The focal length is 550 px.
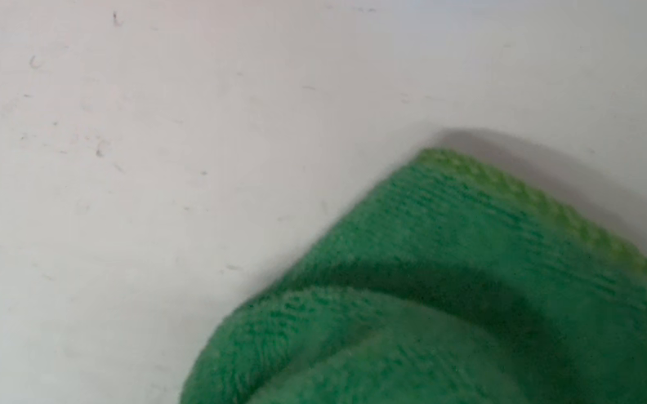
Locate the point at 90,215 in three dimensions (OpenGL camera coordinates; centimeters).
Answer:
(-5.2, -0.3, -11.7)

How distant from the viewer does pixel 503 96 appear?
0.395 ft

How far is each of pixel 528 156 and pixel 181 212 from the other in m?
0.072

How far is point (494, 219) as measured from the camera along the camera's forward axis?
0.105m

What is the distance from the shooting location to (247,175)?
0.386 feet

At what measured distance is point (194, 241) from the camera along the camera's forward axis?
11.5 cm

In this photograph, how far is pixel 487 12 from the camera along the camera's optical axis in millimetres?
124

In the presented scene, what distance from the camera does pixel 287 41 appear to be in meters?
0.123

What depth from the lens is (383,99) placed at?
12.0cm

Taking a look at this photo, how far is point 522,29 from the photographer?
0.123 m

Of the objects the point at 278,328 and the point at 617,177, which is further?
the point at 617,177

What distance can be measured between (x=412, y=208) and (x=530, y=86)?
38 mm

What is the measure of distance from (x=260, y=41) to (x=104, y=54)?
0.038 m

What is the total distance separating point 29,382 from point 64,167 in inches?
1.69

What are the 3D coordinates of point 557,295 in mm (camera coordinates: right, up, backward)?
(38, -14, -102)

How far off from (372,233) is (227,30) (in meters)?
0.056

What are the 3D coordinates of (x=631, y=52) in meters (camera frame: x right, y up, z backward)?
(0.063, 0.030, -0.122)

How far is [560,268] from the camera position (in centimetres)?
10.3

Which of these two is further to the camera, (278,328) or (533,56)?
(533,56)

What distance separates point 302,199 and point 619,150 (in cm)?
6.3
